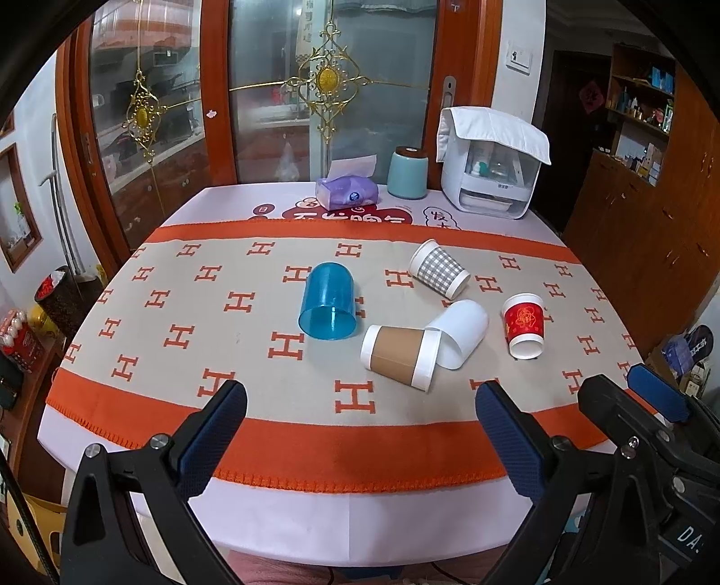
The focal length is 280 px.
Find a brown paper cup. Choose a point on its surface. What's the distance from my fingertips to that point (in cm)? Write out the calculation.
Where the fingertips would meet: pixel (357, 377), depth ≈ 13.1 cm
Brown paper cup: pixel (401, 354), depth ≈ 29.5 cm
Ahead = object depth − fingertip depth = 29.5 − 13.1 = 16.4 cm
Right of the fingertips ≈ 4.7 cm
Down from the fingertips ≈ 1.8 cm
Straight-line distance = √(ahead² + right² + down²) = √(16.4² + 4.7² + 1.8²) = 17.2 cm
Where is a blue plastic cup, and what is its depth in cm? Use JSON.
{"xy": [328, 299], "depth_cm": 34.2}
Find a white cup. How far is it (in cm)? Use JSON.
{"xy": [463, 321], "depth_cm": 33.4}
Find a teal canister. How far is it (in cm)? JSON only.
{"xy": [408, 163], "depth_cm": 65.4}
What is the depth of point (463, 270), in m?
0.413
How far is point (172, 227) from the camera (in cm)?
58.1
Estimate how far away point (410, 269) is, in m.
0.452
